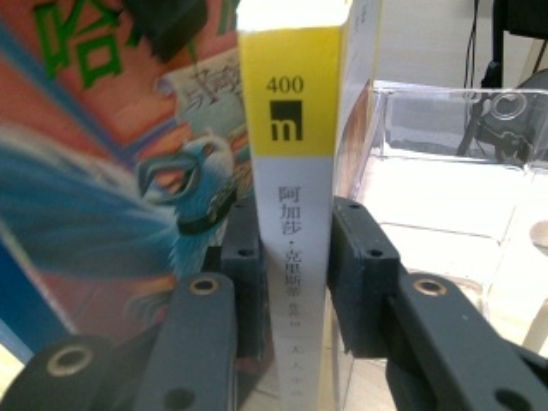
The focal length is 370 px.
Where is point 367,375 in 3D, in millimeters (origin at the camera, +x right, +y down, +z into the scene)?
(57, 105, 230)

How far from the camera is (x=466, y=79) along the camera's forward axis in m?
1.250

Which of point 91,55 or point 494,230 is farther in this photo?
point 494,230

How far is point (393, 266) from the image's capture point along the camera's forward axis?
0.247 ft

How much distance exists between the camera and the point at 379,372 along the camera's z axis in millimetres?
230

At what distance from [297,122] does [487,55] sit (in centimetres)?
137.4

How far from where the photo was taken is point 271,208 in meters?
0.075

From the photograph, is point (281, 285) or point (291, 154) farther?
point (281, 285)

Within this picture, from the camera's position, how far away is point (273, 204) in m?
0.075

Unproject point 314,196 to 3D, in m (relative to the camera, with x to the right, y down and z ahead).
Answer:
(0.008, -0.002, 0.073)

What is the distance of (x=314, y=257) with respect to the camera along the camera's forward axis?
0.273 ft

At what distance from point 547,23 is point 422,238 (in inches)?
27.48

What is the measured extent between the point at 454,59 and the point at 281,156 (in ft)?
4.625

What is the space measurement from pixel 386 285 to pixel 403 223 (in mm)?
264

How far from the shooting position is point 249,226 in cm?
8.9

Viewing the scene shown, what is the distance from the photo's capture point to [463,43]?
3.964ft

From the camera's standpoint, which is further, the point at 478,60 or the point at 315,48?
the point at 478,60

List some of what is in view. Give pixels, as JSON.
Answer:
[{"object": "clear plastic holder", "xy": [490, 172]}]
